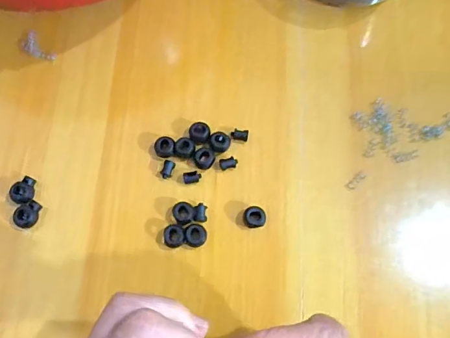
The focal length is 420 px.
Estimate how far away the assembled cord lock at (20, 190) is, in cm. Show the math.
Opposite edges: (25, 175), (25, 203)
True span ~ 2.2 cm
Span in the image = 203 - 175 = 28 px
Distance = focal length * true span / span in the image = 420 * 2.2 / 28 = 33.0 cm
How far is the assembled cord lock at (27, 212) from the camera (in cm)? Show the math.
Opposite edges: (12, 214), (39, 214)
True span ~ 2.1 cm
Span in the image = 39 - 12 = 27 px
Distance = focal length * true span / span in the image = 420 * 2.1 / 27 = 32.7 cm
